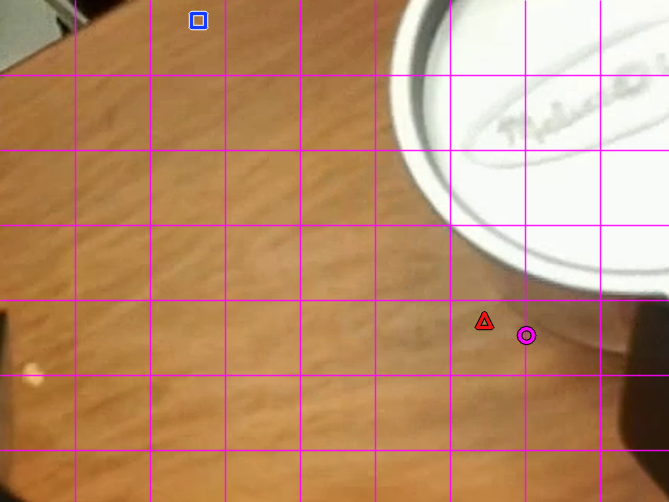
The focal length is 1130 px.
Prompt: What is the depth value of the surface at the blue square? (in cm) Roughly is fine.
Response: 25 cm

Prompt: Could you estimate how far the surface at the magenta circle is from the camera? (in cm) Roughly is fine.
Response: 22 cm

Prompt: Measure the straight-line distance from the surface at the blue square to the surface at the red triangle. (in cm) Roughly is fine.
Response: 9 cm

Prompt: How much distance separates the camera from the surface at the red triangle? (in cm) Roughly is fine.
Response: 22 cm

